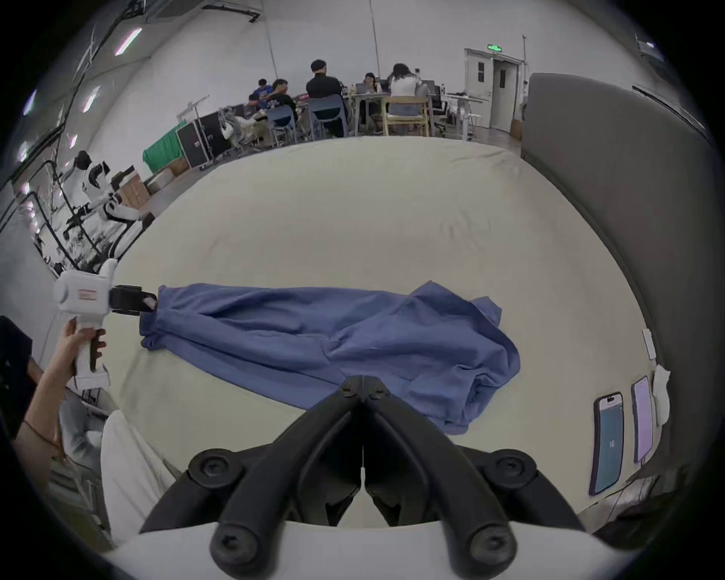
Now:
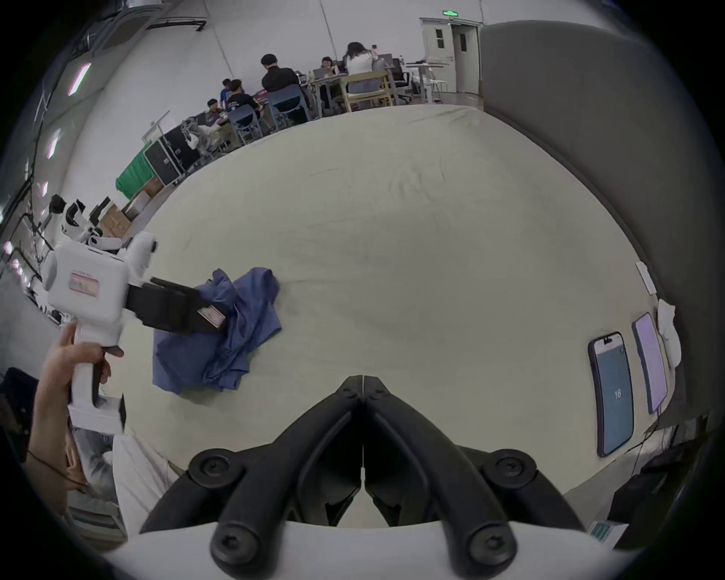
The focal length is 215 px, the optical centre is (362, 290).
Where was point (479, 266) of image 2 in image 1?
[517, 324]
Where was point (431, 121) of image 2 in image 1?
[472, 162]
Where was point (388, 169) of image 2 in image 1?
[436, 209]
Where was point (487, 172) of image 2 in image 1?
[526, 228]
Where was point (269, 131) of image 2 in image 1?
[303, 136]
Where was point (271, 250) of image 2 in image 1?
[317, 272]
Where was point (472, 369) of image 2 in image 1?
[504, 417]
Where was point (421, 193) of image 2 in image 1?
[468, 241]
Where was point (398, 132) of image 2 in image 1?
[442, 169]
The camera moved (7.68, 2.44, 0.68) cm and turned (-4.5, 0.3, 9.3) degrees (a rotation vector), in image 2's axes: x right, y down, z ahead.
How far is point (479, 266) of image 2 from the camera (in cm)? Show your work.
In image 1: (517, 324)
Lens distortion: too large to triangulate
Depth ≈ 26.5 cm
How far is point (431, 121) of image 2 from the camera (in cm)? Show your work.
In image 1: (472, 162)
Lens distortion: too large to triangulate
Depth ≈ 62.9 cm
